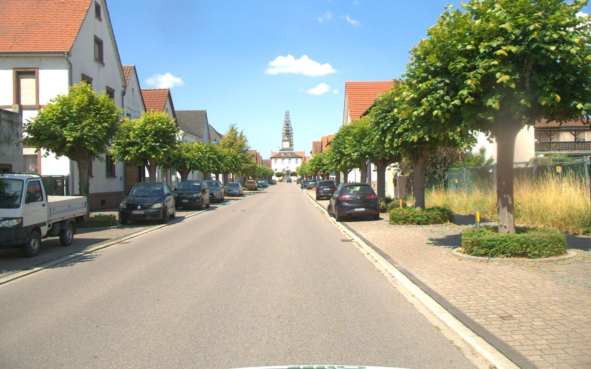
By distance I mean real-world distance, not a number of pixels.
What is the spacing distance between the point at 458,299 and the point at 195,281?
3.85 metres

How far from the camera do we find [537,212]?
49.0 feet

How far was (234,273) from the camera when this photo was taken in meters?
8.50

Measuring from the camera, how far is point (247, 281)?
303 inches

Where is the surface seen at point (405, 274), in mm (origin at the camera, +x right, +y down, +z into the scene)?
(1751, 1483, 8303)

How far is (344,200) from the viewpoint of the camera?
63.2ft

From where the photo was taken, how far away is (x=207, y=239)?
542 inches

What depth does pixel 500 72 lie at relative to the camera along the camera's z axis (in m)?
8.62

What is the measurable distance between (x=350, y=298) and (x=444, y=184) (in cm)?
2332

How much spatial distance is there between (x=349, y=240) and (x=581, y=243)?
547 cm

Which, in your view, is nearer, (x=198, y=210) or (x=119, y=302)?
(x=119, y=302)

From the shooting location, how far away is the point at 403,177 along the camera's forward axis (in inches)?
1317

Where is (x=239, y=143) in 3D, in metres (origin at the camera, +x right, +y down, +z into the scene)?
(-7.62, -4.54, 62.06)

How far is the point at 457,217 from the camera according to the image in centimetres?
1860

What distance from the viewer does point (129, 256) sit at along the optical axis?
1092cm

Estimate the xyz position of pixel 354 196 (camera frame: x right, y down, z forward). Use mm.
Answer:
(2082, 556, 19145)

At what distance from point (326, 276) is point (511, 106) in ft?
15.0

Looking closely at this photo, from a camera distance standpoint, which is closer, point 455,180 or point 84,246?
point 84,246

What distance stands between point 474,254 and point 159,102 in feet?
119

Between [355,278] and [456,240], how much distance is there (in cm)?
515

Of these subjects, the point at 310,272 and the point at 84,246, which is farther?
the point at 84,246

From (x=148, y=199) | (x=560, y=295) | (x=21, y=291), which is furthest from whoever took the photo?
(x=148, y=199)

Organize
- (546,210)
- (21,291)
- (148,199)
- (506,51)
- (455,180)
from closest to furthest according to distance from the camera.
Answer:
1. (21,291)
2. (506,51)
3. (546,210)
4. (148,199)
5. (455,180)
